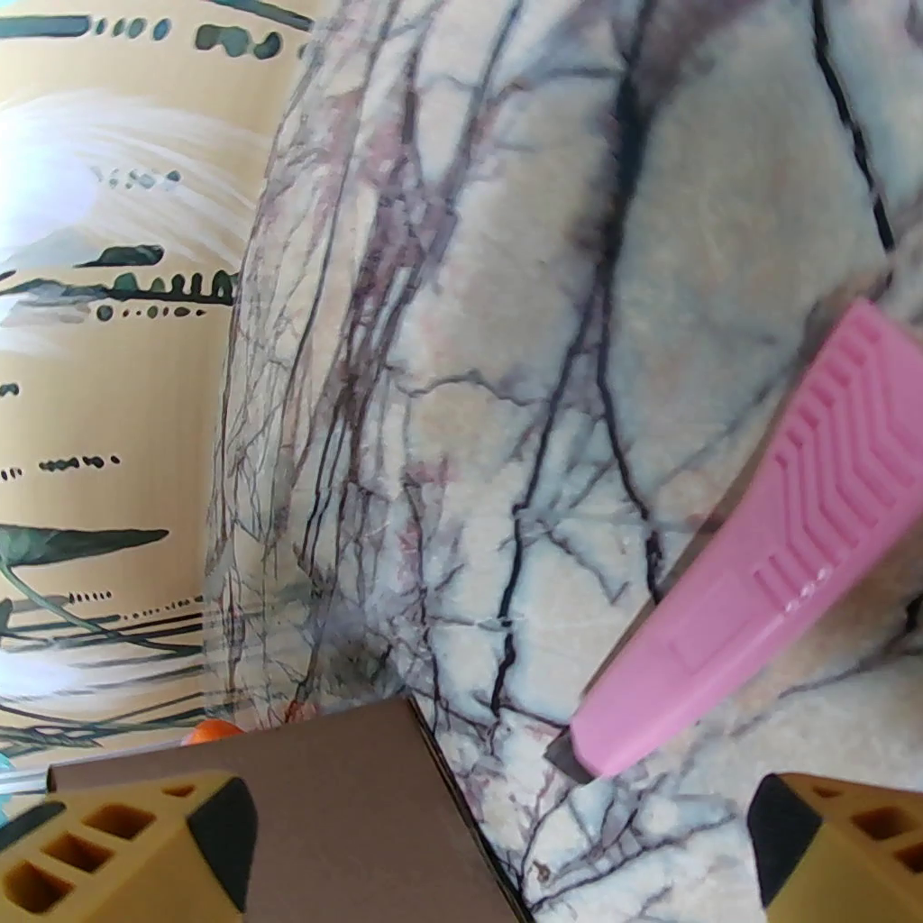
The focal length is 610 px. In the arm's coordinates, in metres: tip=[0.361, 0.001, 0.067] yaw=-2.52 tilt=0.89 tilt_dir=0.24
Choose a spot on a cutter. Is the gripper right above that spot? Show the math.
Cutter: pixel (780, 558)
Going straight down, the gripper lands at: (711, 650)
Gap right in the image ≈ 0.012 m
Gap up in the image ≈ 0.024 m
Image right, in the arm's axes = (cos(yaw), sin(yaw)) = (cos(-2.52), sin(-2.52)) = (-0.813, -0.582)
Image up, in the arm's axes = (-sin(yaw), cos(yaw)) = (0.582, -0.813)
Move = gap right × image right + gap up × image up = 0.012 × (-0.813, -0.582) + 0.024 × (0.582, -0.813) = (0.004, -0.026) m
New position = tip + move = (0.361, 0.001) + (0.004, -0.026) = (0.365, -0.025) m
Length of the move = √(0.004² + (-0.026)²) = 0.026 m
Lined up (within 0.02 m)? 0.026 ≥ 0.02, so no
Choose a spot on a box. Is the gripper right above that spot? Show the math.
Box: pixel (348, 812)
Going straight down, the gripper lands at: (711, 650)
Gap right in the image ≈ -0.116 m
Gap up in the image ≈ -0.107 m
Image right, in the arm's axes = (cos(yaw), sin(yaw)) = (cos(-2.52), sin(-2.52)) = (-0.813, -0.582)
Image up, in the arm's axes = (-sin(yaw), cos(yaw)) = (0.582, -0.813)
Move = gap right × image right + gap up × image up = -0.116 × (-0.813, -0.582) + (-0.107) × (0.582, -0.813) = (0.032, 0.155) m
New position = tip + move = (0.361, 0.001) + (0.032, 0.155) = (0.393, 0.156) m
Length of the move = √(0.032² + 0.155²) = 0.158 m
Lined up (within 0.02 m)? 0.158 ≥ 0.02, so no
